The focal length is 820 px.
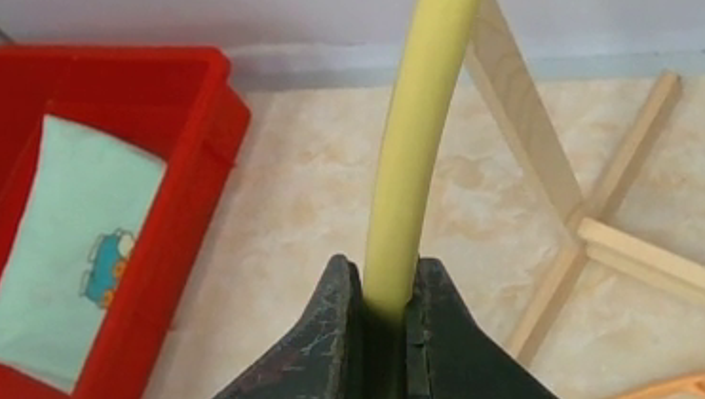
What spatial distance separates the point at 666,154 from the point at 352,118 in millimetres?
258

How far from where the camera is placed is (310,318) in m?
0.11

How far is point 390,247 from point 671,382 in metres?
0.43

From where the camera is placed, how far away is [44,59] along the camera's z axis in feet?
2.53

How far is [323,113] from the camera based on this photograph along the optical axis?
706 mm

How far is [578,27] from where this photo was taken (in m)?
0.61

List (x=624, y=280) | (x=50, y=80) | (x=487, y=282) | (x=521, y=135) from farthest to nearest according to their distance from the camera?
(x=50, y=80)
(x=487, y=282)
(x=624, y=280)
(x=521, y=135)

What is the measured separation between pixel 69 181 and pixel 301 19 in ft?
0.80

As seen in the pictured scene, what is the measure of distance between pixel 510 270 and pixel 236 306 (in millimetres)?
219

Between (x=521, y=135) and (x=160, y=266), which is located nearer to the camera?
(x=521, y=135)

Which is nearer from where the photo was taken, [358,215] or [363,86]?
[358,215]

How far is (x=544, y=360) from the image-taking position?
530 millimetres

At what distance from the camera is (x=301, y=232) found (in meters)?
0.66

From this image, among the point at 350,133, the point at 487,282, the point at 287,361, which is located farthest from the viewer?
the point at 350,133

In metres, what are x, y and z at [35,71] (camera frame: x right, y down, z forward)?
(-0.298, -0.122, 0.796)

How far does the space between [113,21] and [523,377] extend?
750 millimetres

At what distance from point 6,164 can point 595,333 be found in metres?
0.59

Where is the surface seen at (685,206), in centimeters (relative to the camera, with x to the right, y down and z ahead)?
(22.3, 0.4, 53.3)

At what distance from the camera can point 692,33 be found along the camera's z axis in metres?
0.58

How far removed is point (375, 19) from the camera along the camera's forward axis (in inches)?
26.44

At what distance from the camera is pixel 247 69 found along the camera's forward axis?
76.2 cm

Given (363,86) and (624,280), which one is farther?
(363,86)

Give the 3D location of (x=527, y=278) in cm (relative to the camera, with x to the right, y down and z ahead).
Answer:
(12.1, 5.4, 56.0)
